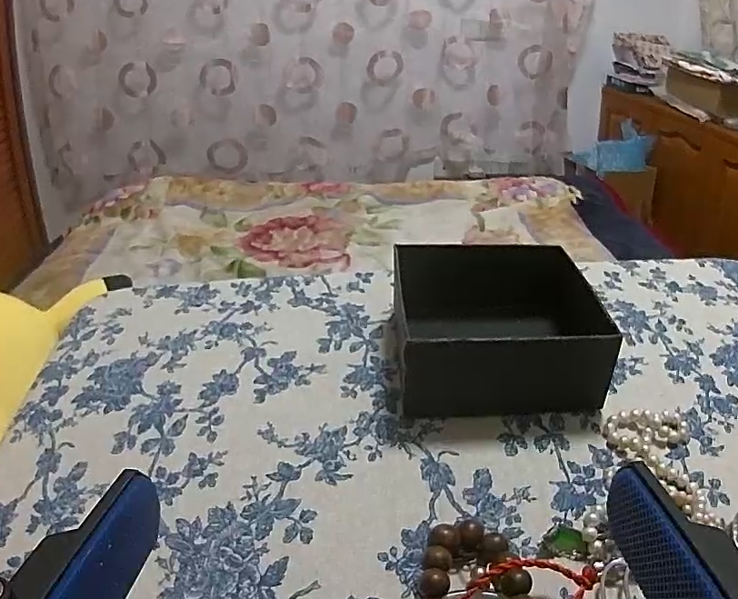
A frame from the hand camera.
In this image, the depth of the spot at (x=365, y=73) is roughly 81 inches.
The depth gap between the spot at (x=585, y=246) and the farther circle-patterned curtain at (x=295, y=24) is 28 inches.
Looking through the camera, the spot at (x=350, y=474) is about 11 inches away.
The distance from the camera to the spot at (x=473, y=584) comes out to 8 inches.
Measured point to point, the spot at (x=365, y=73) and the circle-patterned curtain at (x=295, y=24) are 13 inches apart.
